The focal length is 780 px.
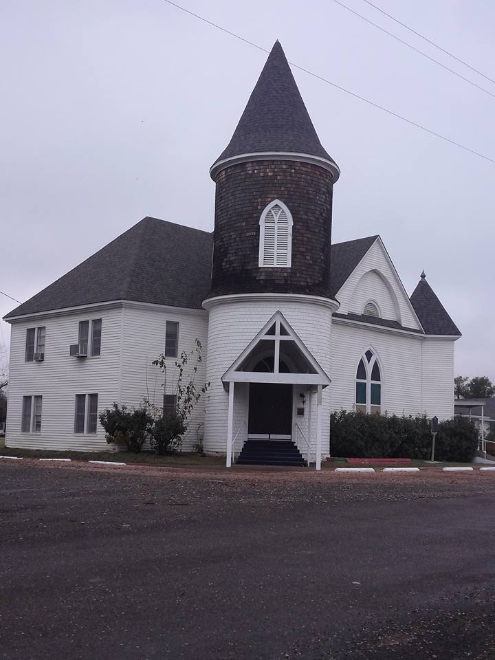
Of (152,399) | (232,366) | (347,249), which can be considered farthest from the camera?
(347,249)

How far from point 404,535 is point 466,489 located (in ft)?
25.8

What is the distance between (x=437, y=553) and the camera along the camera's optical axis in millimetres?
9469

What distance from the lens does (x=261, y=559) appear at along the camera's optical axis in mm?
8609

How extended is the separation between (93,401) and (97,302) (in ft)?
12.8

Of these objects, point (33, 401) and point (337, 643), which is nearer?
point (337, 643)

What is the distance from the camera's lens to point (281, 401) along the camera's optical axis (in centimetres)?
2842

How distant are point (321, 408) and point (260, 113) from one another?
448 inches

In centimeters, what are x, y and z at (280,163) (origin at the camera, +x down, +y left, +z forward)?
(-594, -117, 2781)

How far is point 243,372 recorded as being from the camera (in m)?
25.0

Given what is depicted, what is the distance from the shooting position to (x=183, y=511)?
12.1 meters

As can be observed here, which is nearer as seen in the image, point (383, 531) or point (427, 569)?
point (427, 569)

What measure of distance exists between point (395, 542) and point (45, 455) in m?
21.0

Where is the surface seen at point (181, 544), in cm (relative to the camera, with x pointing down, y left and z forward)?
(257, 79, 932)

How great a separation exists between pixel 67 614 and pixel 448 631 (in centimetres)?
307

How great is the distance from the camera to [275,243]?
27.7m

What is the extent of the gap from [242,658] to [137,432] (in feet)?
75.9

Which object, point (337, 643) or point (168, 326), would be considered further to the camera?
point (168, 326)

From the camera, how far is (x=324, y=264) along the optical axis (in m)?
28.6

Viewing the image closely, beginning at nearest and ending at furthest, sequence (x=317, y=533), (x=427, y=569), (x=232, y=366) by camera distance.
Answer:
(x=427, y=569)
(x=317, y=533)
(x=232, y=366)

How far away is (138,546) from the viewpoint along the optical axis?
9039 mm

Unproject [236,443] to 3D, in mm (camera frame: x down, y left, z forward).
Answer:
(4026, 379, 27672)

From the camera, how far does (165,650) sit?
17.9 ft
